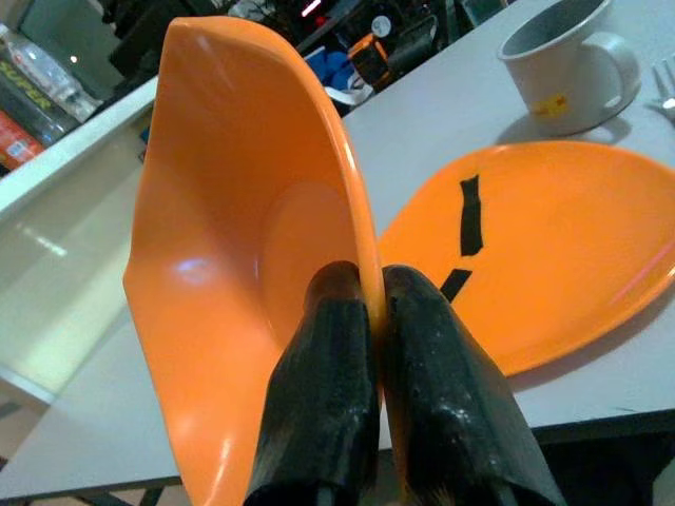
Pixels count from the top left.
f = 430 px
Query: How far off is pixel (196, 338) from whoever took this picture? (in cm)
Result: approximately 20.4 centimeters
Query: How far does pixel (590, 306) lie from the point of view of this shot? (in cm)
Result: approximately 21.0 centimeters
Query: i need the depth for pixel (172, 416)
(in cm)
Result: approximately 19.3 centimeters
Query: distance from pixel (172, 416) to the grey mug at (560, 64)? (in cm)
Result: approximately 32.5 centimeters
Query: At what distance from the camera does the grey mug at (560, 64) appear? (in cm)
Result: approximately 29.7 centimeters
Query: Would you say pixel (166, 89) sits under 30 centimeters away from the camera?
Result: yes
